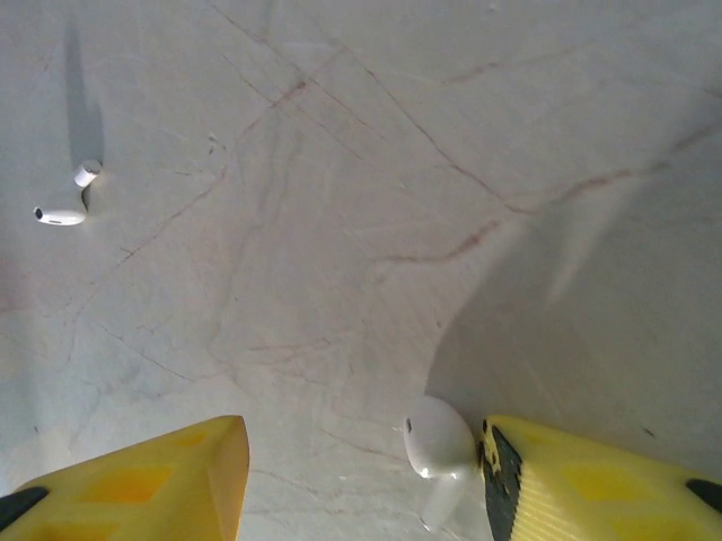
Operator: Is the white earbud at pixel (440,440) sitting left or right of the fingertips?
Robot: Right
